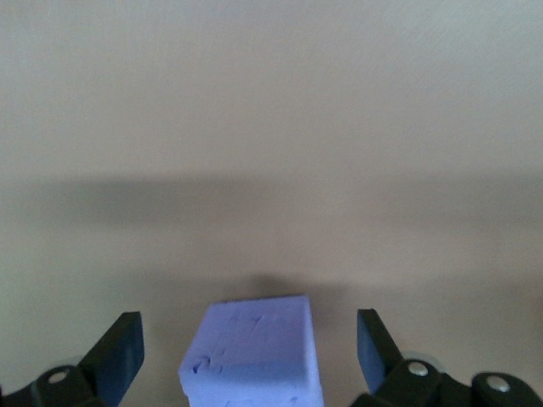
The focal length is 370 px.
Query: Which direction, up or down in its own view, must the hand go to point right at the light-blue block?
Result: Down.
